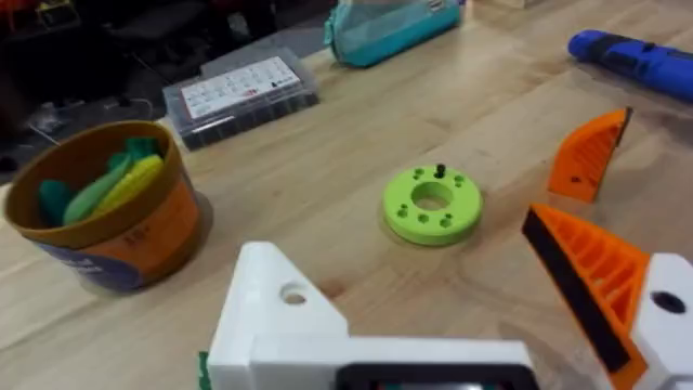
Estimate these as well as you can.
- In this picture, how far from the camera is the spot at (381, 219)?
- Roughly 38 centimetres
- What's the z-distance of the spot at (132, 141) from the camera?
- Roughly 36 centimetres
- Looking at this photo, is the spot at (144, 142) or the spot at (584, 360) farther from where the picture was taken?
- The spot at (144, 142)
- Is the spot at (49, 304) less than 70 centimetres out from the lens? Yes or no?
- Yes
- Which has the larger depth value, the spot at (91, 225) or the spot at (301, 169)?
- The spot at (301, 169)
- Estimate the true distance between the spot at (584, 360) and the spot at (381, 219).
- Roughly 19 centimetres
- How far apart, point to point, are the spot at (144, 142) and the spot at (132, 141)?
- Roughly 1 centimetre
